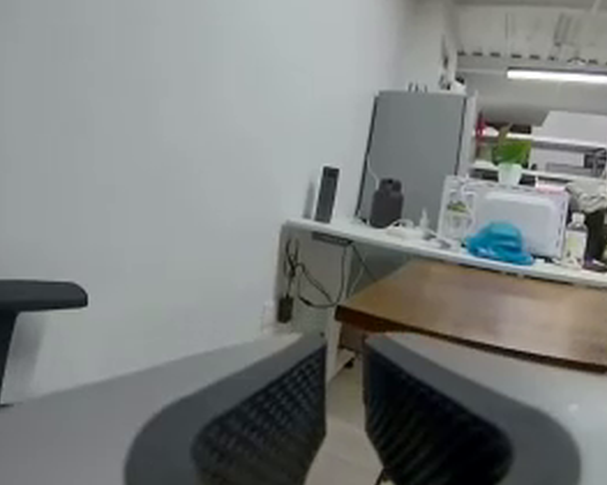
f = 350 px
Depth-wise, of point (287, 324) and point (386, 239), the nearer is point (386, 239).
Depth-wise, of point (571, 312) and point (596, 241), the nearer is point (571, 312).
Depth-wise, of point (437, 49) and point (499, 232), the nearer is point (499, 232).
